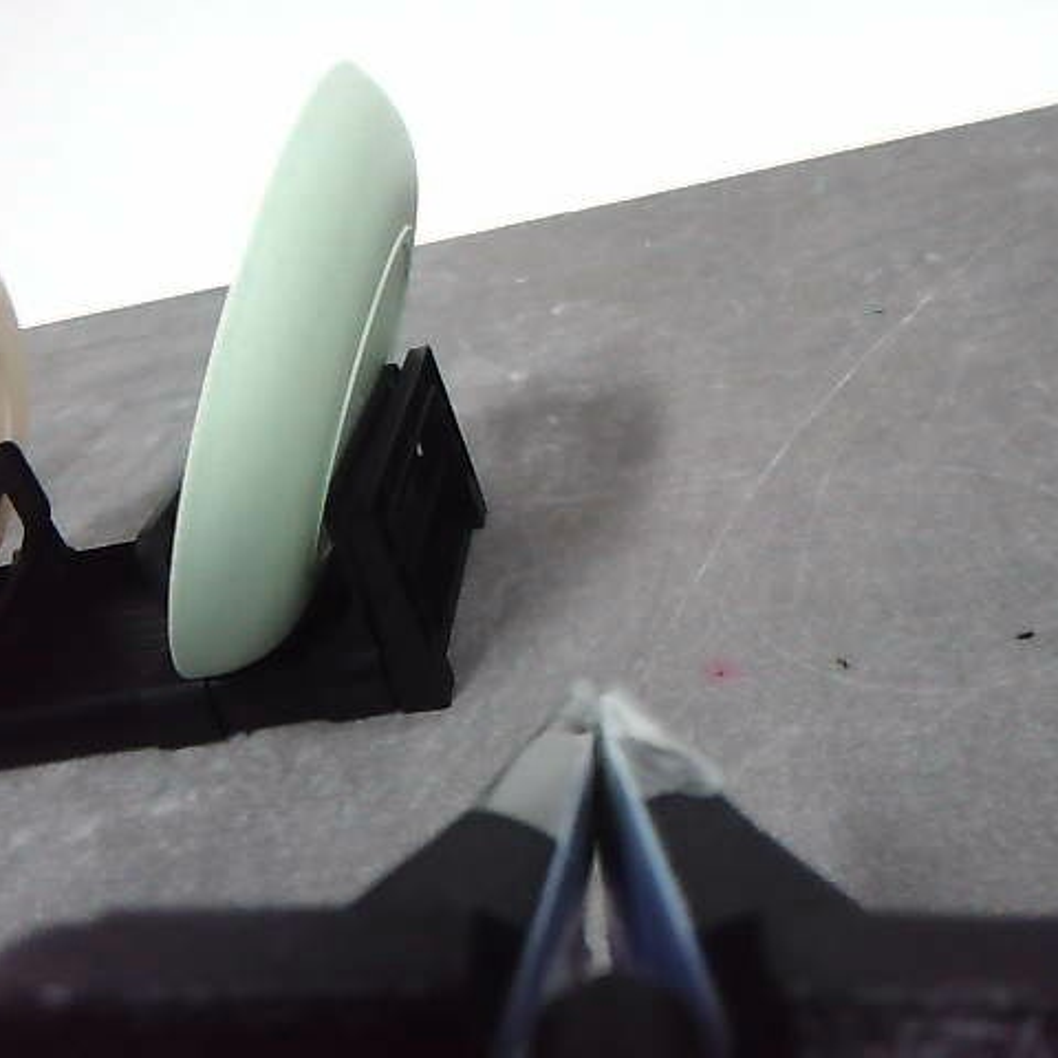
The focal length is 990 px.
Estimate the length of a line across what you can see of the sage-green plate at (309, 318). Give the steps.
Real size: about 17.5 cm
Edges: (193, 676), (383, 98)
Size in pixels = sqrt((383 - 193)^2 + (676 - 98)^2) = 608 px
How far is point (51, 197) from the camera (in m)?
0.752
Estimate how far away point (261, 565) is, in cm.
26.0
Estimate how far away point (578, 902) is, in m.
0.112
